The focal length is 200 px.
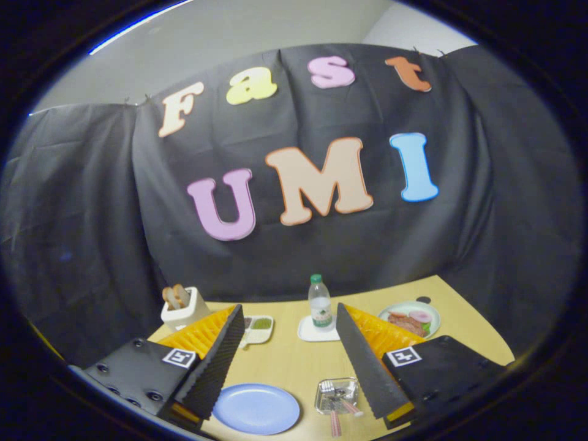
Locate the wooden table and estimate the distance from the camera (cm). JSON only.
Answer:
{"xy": [291, 361], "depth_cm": 41.8}

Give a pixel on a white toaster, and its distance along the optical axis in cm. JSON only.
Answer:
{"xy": [185, 313], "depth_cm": 47.3}

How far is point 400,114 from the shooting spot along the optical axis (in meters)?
0.62

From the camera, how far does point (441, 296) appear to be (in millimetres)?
524

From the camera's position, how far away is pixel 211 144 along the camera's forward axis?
74.7 cm

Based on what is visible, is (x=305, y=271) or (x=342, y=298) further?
(x=305, y=271)

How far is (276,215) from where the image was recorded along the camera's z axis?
0.76 metres

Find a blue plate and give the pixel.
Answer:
(256, 408)

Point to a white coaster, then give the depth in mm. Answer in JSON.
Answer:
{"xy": [316, 332], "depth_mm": 529}

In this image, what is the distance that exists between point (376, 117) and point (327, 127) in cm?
20.7

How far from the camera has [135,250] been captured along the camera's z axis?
778 millimetres

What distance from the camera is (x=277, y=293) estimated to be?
818 mm

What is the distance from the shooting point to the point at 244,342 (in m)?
0.50

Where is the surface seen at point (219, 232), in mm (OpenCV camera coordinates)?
(-311, 55, 799)

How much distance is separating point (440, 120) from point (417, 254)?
2.219ft

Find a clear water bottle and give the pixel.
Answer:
[320, 301]

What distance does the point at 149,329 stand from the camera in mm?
727

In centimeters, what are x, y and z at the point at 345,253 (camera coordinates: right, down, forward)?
(20.1, 14.7, 75.0)

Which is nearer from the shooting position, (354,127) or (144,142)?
(354,127)

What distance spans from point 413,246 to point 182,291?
0.88 m

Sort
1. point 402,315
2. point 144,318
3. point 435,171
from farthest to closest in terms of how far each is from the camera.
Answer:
point 144,318
point 435,171
point 402,315

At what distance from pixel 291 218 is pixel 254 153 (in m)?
0.33

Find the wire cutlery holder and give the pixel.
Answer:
[336,395]
